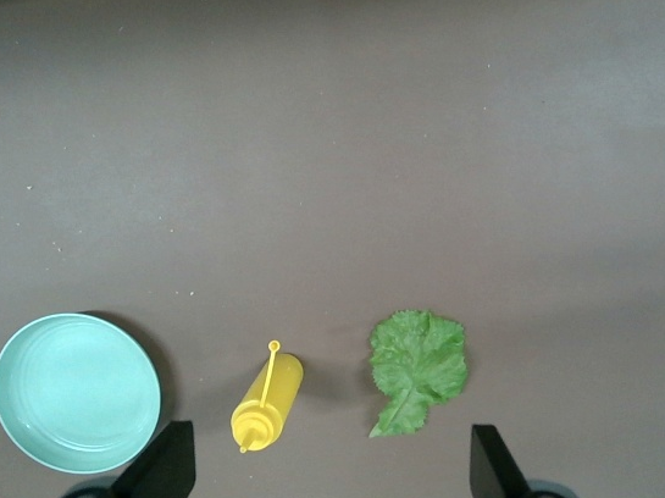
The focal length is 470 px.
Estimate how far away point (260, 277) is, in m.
0.56
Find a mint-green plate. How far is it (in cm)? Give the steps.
Position in the image: (76, 383)
Endpoints: (76, 314), (76, 472)
Apparent size = 472 - 314 = 158 px
True size ≈ 19.5 cm
Depth = focal length * true size / apparent size = 470 * 19.5 / 158 = 58.0 cm
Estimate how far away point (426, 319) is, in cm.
55.4
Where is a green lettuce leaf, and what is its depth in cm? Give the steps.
Position in the image: (417, 359)
Endpoints: (418, 311), (418, 429)
Apparent size = 429 - 311 = 118 px
True size ≈ 14.3 cm
Depth = focal length * true size / apparent size = 470 * 14.3 / 118 = 57.0 cm
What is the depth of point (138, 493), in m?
0.11
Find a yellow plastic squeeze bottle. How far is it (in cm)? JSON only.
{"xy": [260, 414], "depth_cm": 42.3}
